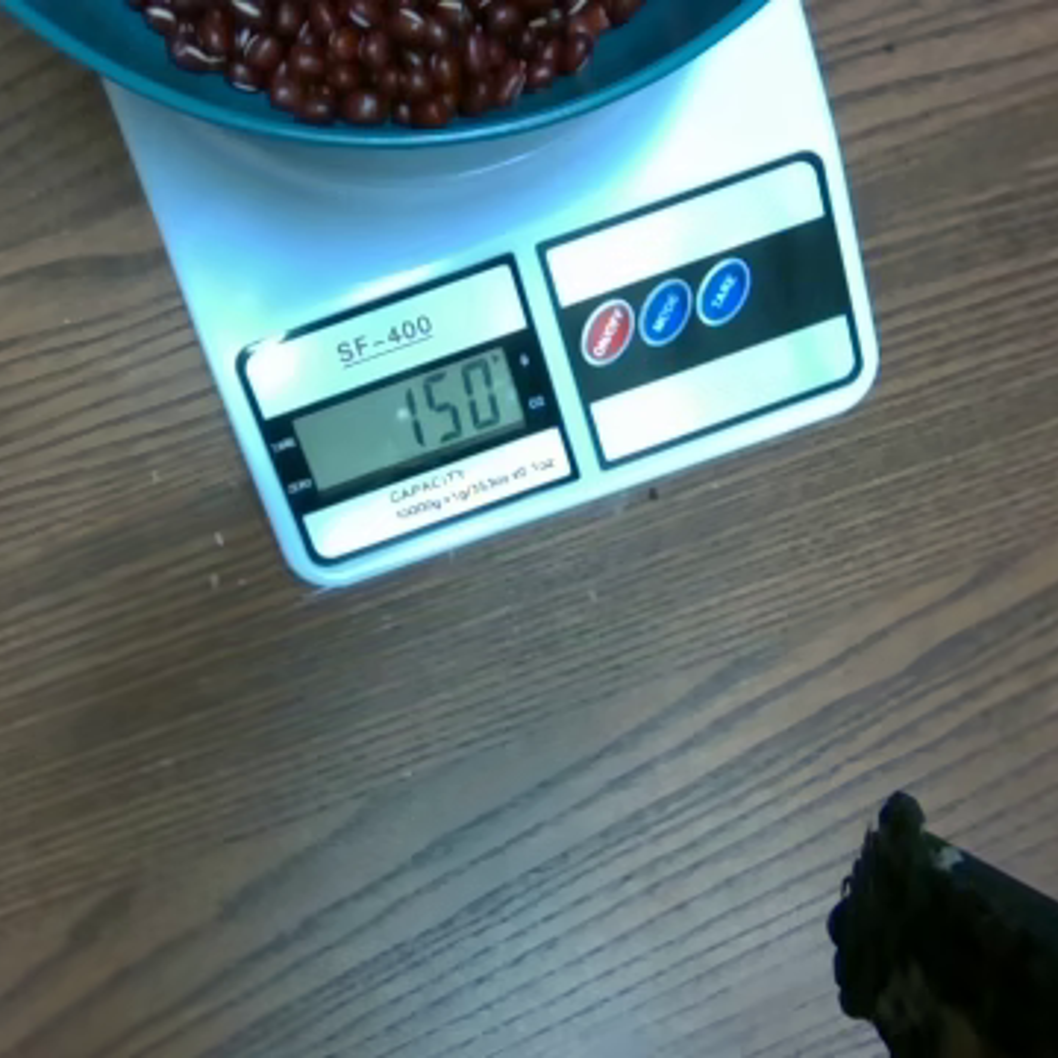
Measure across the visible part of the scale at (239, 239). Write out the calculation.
Real size ≈ 15.3 cm
Edge pixels: (199, 346), (832, 135)
Apparent size = √((832 − 199)² + (346 − 135)²) = 667 px
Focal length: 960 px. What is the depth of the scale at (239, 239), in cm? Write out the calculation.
Depth = focal length × real size ÷ apparent size = 960 × 15.3 ÷ 667 = 22.0 cm
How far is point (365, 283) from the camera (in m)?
0.22
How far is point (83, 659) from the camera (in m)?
0.25
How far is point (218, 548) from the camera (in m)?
0.25
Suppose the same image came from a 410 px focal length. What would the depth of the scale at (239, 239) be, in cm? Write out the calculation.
Depth = focal length × real size ÷ apparent size = 410 × 15.3 ÷ 667 = 9.4 cm
